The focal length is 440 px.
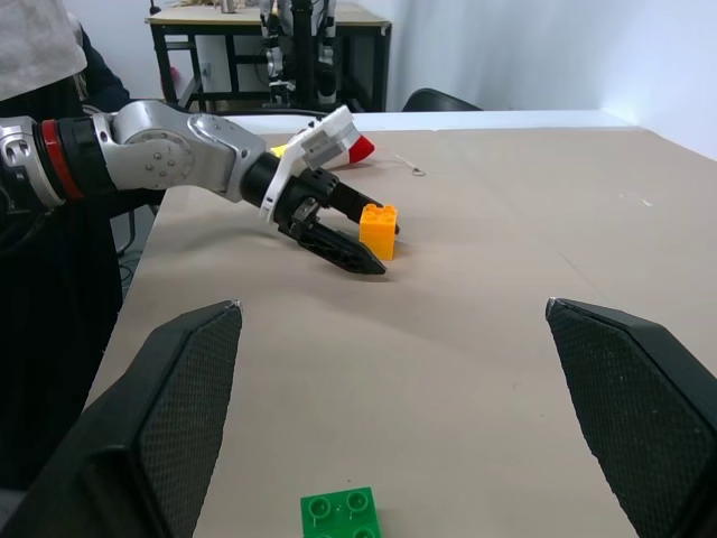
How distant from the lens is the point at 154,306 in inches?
12.94

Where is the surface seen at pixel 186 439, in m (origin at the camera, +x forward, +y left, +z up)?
(0.069, 0.026, -0.027)

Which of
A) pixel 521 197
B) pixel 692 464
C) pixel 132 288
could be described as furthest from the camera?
pixel 521 197

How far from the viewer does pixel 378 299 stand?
343 mm

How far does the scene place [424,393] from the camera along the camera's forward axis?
26.8 centimetres

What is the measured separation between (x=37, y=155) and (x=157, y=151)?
0.08 metres

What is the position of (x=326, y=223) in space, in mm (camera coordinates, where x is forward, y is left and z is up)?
(435, 27, 43)

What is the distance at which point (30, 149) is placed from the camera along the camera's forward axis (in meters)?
0.30

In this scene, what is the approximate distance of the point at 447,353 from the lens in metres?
0.30

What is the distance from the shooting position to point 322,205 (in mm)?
373

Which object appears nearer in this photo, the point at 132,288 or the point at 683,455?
the point at 683,455

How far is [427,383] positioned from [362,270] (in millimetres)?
121

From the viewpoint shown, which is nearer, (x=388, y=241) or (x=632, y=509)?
(x=632, y=509)

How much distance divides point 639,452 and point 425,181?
0.49 meters

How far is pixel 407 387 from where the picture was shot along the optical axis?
0.893 ft

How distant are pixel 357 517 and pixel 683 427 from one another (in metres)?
0.14

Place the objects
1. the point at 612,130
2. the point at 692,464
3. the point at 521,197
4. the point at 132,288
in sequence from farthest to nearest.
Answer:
the point at 612,130 > the point at 521,197 > the point at 132,288 > the point at 692,464

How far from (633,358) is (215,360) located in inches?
2.85

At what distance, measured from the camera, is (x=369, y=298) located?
1.129ft

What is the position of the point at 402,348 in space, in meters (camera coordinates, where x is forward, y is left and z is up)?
(0.300, -0.033, -0.055)

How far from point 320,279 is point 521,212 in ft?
0.81

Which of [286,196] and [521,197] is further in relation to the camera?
[521,197]

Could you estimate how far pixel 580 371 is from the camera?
8.7cm
